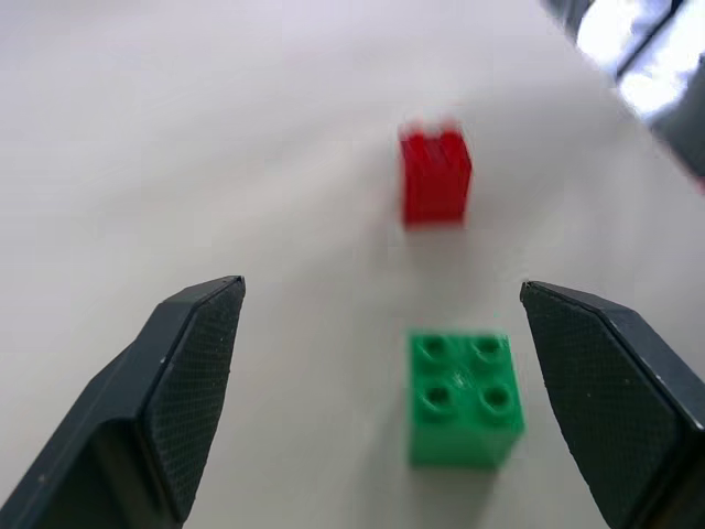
Q: Let me know the depth of pixel (190, 328). No need to be exact. Tell me briefly.
A: Around 3 inches.
Q: How far back from the lens is the red cube? No need to be exact. Tell me briefly.
A: 8 inches from the camera.
